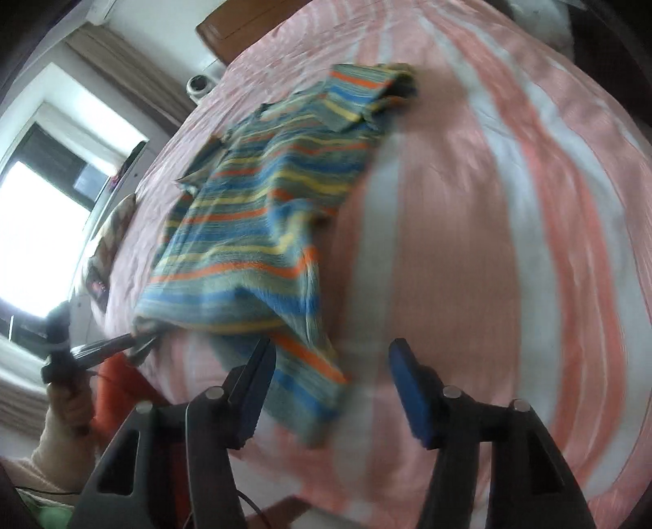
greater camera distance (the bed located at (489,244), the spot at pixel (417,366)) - the bed located at (489,244)
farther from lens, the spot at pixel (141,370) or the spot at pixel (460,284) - the spot at pixel (141,370)
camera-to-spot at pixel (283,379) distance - 0.170 m
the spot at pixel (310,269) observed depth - 0.160 m
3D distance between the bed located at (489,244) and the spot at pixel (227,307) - 0.188 m
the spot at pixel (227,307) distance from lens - 0.176 m
